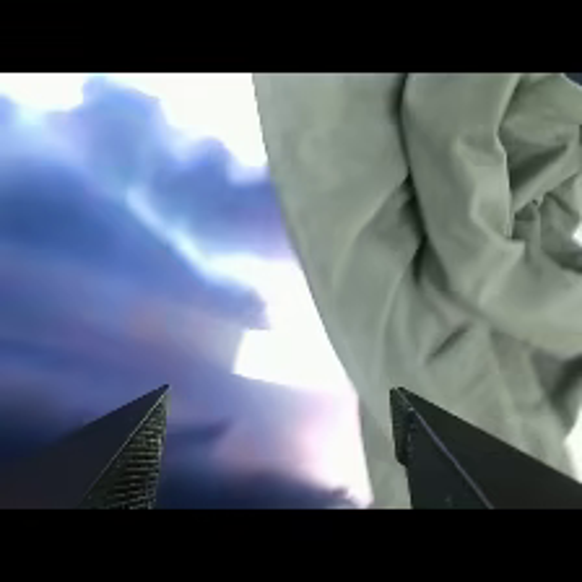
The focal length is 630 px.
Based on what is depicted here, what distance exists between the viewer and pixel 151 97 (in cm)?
27.6

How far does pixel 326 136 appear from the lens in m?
0.325

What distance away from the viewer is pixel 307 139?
12.59 inches

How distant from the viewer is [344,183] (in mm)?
333

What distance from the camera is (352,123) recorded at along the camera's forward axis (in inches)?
13.02

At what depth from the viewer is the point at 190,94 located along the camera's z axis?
0.933ft

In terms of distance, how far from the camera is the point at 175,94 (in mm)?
281
